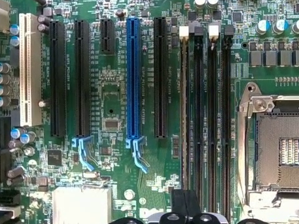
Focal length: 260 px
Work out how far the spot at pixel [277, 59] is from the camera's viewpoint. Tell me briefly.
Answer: The depth is 18.2 centimetres.
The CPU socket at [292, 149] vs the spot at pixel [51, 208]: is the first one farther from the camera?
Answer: No.
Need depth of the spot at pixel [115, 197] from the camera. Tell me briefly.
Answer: Depth: 21.0 centimetres.
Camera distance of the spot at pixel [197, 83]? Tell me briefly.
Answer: 19.2 centimetres or so.
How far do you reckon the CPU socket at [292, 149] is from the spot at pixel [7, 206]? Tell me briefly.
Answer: That's roughly 22.9 centimetres.
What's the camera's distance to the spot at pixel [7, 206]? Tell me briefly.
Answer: Approximately 21.8 centimetres.
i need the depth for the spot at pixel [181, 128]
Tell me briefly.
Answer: Roughly 19.7 centimetres.
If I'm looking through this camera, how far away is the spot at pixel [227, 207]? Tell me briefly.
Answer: Estimated at 19.4 centimetres.
